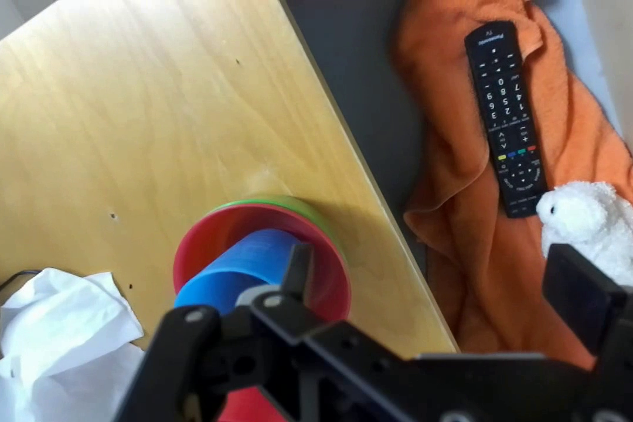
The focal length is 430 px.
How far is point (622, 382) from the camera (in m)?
0.08
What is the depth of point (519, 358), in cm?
9.6
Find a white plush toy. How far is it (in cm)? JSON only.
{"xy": [591, 220], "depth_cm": 41.8}
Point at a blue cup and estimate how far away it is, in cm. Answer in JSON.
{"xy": [250, 265], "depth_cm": 23.7}
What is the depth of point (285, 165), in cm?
30.9
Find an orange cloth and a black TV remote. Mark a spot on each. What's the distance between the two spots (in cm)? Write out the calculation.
Orange cloth: pixel (487, 262), depth: about 51.0 cm
Black TV remote: pixel (492, 48), depth: about 43.8 cm
Gap across the image: about 22.7 cm
Depth gap = 51.0 - 43.8 = 7.2 cm
Straight-line distance = sqrt(gap across the image^2 + depth gap^2) = sqrt(22.7^2 + 7.2^2) = 23.8 cm
